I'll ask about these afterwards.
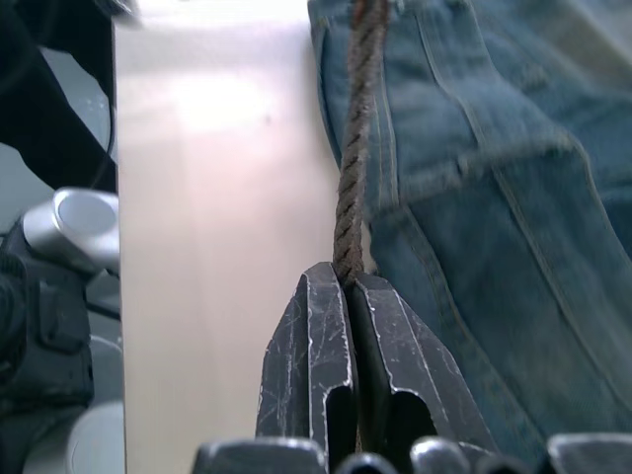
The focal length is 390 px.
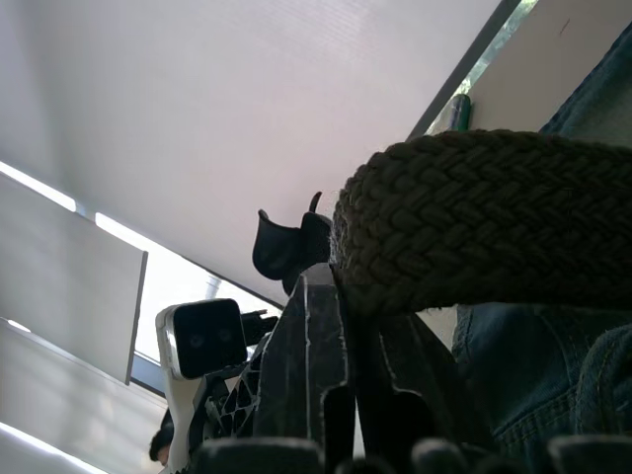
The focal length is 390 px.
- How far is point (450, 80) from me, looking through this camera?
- 78.4 cm
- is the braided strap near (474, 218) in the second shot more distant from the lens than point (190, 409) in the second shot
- No
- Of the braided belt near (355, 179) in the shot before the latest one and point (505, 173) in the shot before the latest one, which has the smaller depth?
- The braided belt near (355, 179) in the shot before the latest one
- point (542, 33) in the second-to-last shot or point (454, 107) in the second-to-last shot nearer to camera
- Point (454, 107) in the second-to-last shot
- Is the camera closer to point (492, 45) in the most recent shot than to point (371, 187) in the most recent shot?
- No
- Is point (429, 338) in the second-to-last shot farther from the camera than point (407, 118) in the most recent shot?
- No
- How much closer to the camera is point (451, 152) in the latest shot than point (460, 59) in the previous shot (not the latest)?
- 18.5 cm
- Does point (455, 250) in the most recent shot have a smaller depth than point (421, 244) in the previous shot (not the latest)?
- Yes
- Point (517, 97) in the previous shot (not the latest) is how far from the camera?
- 23.6 cm
